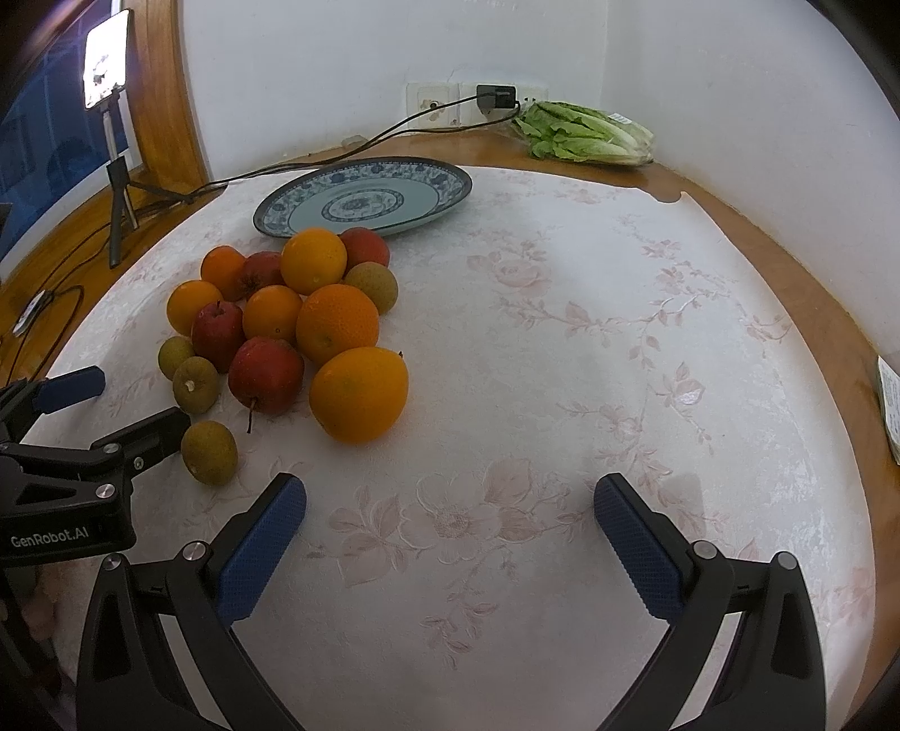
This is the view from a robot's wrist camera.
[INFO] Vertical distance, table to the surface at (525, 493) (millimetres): 0
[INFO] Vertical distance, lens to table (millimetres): 114
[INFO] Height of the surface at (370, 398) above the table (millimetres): 22
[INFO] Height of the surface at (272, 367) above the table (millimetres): 24
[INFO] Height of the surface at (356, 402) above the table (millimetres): 22
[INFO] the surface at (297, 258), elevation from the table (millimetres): 35
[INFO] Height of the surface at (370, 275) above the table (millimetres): 23
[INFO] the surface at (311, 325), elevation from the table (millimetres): 25
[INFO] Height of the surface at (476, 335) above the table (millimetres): 0
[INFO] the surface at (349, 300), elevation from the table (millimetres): 29
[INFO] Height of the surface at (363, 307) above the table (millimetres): 26
